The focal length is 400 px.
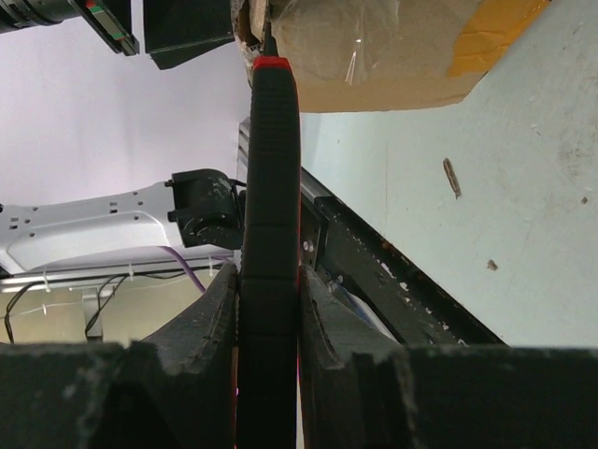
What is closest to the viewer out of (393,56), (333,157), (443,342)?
(393,56)

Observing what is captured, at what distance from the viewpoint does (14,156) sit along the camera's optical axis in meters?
0.646

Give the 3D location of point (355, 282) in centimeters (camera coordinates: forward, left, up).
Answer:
(38.7, -5.3, -5.5)

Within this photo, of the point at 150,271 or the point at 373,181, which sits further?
the point at 150,271

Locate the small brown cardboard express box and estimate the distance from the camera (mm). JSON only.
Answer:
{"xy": [366, 56], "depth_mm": 190}

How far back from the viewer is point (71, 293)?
769 mm

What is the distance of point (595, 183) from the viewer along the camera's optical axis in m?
0.185

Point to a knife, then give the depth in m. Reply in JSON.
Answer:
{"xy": [271, 188], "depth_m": 0.120}

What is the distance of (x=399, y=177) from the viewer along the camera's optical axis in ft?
1.038

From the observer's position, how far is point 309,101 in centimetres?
20.9

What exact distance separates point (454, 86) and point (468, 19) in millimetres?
41

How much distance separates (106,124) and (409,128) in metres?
0.573

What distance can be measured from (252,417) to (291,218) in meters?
0.055

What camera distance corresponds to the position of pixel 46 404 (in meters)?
0.031

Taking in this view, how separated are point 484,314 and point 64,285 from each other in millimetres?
761

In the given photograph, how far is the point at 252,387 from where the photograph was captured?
0.337 ft

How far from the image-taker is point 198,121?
0.734 m

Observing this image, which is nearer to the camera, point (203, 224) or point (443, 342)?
point (443, 342)

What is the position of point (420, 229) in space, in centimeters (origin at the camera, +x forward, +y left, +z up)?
(29.8, -8.7, -0.4)
